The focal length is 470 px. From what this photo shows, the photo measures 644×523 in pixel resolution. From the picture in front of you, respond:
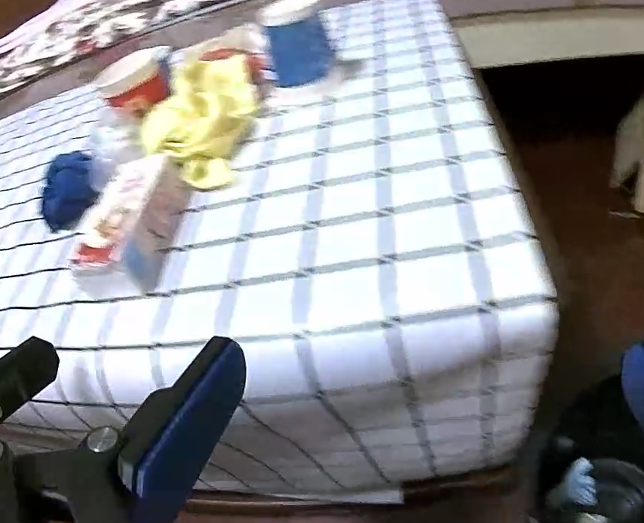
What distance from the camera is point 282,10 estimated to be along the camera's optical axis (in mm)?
348

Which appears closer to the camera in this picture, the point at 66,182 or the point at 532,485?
the point at 532,485

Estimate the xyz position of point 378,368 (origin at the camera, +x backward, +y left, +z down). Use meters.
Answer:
(-0.224, -0.026, 0.053)

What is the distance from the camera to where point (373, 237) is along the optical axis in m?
0.26

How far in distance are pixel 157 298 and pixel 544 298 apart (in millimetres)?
222

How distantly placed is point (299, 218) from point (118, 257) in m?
0.12

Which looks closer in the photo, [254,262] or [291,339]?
[291,339]

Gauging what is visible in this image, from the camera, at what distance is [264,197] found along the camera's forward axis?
0.32 m

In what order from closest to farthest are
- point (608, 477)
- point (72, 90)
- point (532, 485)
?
point (532, 485) → point (608, 477) → point (72, 90)

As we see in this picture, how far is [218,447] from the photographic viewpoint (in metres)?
0.32

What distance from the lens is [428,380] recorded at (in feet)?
0.77

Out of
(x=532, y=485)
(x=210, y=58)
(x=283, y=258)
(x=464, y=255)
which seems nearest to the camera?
(x=464, y=255)

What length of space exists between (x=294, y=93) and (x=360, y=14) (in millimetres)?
229

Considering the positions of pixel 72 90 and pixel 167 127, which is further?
pixel 72 90

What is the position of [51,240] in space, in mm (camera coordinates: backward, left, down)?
(-375, 252, -11)

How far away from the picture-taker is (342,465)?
357 mm

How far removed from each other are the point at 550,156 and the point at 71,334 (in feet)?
3.07

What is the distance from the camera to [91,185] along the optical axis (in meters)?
0.38

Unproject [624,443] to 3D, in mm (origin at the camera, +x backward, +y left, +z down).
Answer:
(-435, -340, 231)

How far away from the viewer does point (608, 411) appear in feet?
1.30

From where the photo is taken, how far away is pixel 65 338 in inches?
11.07

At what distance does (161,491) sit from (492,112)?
1.071 feet

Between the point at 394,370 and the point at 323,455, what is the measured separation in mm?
151
